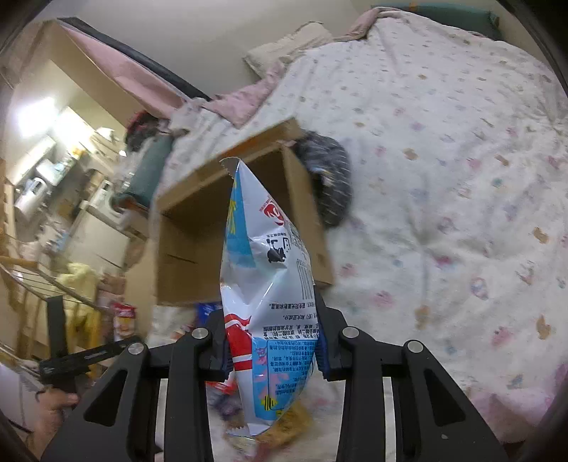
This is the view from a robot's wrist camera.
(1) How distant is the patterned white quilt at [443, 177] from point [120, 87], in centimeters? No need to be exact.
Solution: 136 cm
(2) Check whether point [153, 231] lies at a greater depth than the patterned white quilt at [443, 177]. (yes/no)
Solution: yes
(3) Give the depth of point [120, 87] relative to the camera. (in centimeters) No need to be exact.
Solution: 73 cm
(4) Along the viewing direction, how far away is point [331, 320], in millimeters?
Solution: 86 mm
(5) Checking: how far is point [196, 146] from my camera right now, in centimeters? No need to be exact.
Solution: 71 cm
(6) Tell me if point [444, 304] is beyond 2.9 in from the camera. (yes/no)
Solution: yes
